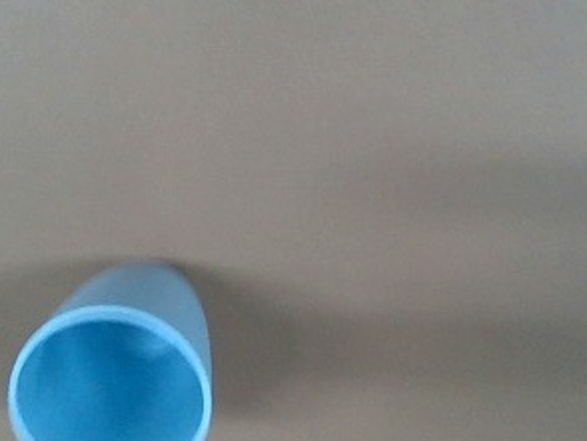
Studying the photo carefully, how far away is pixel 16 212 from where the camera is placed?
376 mm

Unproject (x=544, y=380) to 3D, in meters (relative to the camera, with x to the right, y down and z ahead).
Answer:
(0.130, 0.084, 0.407)

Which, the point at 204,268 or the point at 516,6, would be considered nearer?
the point at 516,6

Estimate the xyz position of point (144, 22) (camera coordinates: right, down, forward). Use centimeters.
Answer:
(-6.9, -9.2, 35.7)

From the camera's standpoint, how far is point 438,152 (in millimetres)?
377

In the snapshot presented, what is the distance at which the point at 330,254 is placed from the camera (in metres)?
0.387

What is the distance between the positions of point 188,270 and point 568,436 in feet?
0.723

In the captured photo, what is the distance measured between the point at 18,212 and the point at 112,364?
0.089m

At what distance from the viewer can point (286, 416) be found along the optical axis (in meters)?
0.407

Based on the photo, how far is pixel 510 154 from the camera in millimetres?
378

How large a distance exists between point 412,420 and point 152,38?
0.235 m

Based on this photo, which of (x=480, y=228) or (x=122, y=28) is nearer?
(x=122, y=28)

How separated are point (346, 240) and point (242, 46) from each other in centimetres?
10.7

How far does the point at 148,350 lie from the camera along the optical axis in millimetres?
396

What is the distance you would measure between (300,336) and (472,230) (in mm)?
101

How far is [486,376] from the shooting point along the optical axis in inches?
15.96

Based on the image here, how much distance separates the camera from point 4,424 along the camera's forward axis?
402 millimetres

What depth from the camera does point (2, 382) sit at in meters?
0.397

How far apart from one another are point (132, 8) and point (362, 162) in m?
0.130

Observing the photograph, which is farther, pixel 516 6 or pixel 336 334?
pixel 336 334

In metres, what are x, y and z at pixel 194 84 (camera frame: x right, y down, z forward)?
(-0.047, -0.064, 0.365)
